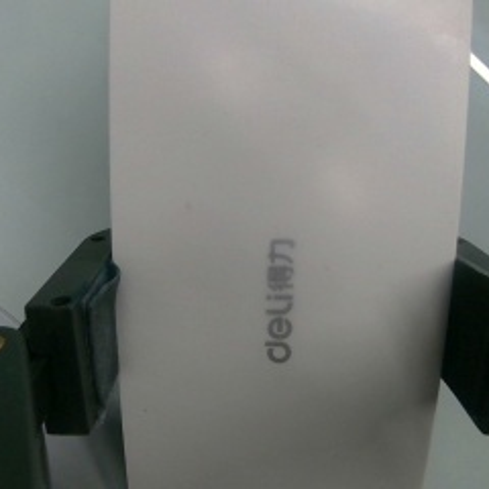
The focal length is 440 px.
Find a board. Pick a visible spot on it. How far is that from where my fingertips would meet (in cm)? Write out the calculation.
Where the fingertips would meet: at (270, 270), depth ≈ 11.2 cm
Board: at (288, 102), depth ≈ 7.9 cm
Forward = object depth − fingertip depth = 7.9 − 11.2 = -3.3 cm
Right of the fingertips ≈ 0.1 cm
Down from the fingertips ≈ -3.2 cm
Distance = √(forward² + right² + down²) = √((-3.3)² + 0.1² + (-3.2)²) = 4.6 cm
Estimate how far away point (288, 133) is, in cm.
8.0
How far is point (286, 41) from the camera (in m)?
0.08
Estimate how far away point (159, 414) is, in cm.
9.0
